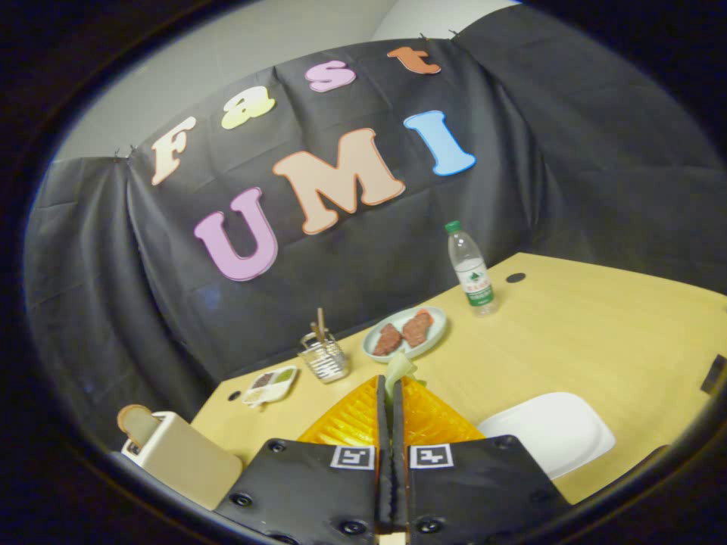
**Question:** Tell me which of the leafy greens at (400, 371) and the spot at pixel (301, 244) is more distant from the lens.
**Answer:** the spot at pixel (301, 244)

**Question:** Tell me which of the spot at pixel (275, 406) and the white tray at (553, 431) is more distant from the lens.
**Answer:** the spot at pixel (275, 406)

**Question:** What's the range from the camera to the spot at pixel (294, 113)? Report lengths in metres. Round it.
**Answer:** 0.73 metres

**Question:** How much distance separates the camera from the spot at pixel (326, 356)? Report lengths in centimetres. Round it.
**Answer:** 51 centimetres

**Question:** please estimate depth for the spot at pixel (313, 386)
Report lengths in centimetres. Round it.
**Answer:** 51 centimetres

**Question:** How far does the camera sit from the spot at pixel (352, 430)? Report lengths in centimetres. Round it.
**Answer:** 8 centimetres

